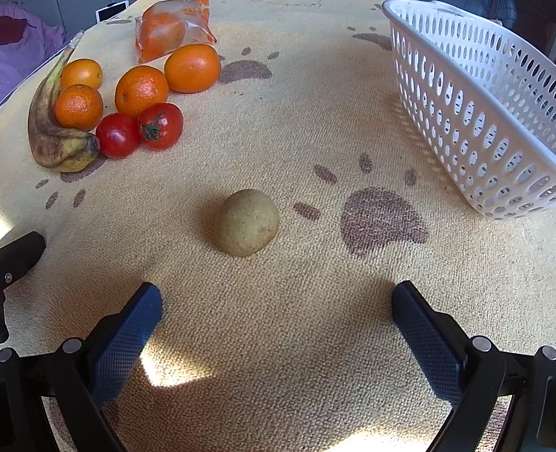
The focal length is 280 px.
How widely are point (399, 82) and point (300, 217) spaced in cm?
10.7

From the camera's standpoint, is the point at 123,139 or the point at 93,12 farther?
the point at 93,12

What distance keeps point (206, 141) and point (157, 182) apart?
0.131 ft

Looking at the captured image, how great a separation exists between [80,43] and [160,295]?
0.401 metres

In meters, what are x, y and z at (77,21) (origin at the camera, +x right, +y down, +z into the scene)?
(-2.495, -2.466, 2.120)

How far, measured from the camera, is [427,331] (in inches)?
3.13

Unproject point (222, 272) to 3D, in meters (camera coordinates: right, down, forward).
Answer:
(-0.024, 0.020, 0.121)

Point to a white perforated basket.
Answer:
[502,108]

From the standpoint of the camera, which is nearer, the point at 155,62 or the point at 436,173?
the point at 436,173

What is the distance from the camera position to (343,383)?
9.5cm

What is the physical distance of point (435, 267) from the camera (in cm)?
11.9

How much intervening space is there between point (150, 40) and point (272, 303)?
0.257 metres

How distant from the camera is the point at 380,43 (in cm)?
22.6

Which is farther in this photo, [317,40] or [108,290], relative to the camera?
[317,40]

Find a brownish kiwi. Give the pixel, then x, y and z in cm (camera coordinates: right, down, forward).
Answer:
[246, 223], at (-1.2, -0.1, 11.0)

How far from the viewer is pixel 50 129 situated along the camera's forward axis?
138 millimetres

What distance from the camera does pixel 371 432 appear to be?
84mm

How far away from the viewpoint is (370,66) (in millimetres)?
206

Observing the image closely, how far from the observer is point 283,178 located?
0.146 meters
